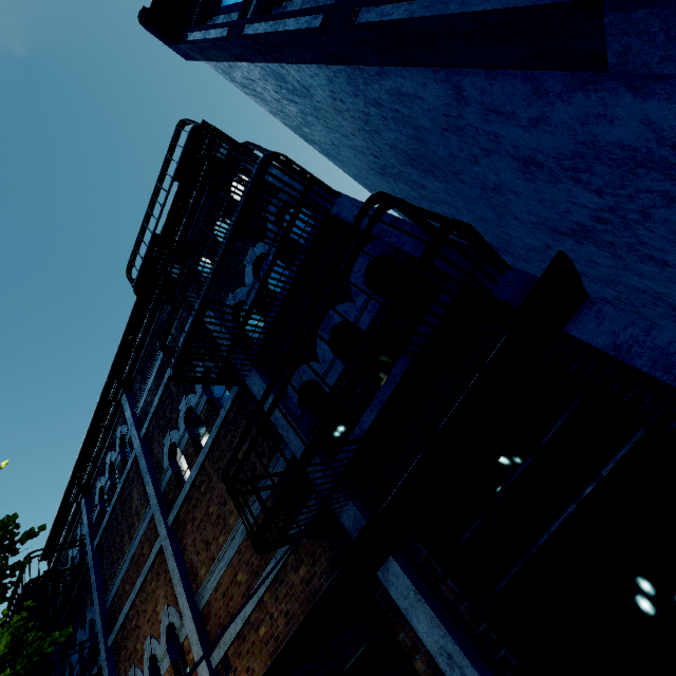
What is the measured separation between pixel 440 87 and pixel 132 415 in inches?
375

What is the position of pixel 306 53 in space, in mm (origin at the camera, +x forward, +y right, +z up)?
(4660, -430, 3925)

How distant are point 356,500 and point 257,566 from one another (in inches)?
90.4

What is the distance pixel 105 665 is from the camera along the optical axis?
757 cm

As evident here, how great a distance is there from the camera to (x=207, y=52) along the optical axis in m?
7.03

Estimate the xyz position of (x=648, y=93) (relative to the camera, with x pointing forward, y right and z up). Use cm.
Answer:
(252, 231, 182)

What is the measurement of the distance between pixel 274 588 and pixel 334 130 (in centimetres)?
888

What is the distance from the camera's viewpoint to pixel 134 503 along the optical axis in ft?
26.9

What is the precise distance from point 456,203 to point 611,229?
3692 millimetres

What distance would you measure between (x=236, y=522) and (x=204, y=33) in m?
9.16

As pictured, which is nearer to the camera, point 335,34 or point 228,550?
point 335,34

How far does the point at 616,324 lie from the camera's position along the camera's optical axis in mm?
2531

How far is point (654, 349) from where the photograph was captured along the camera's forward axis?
237 cm

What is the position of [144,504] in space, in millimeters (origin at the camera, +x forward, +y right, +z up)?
(7840, -4496, -3859)

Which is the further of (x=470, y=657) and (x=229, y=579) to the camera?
(x=229, y=579)

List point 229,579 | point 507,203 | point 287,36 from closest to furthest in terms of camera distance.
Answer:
1. point 287,36
2. point 229,579
3. point 507,203

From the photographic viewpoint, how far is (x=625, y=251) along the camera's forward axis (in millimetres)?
5477

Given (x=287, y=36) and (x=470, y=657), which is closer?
(x=470, y=657)

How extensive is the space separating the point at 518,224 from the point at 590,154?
3745mm

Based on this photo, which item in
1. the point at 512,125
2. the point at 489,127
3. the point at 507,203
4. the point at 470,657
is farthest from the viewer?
the point at 507,203

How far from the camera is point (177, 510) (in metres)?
6.62

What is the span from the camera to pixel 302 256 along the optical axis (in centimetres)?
522

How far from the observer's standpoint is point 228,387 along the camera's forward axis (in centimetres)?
621
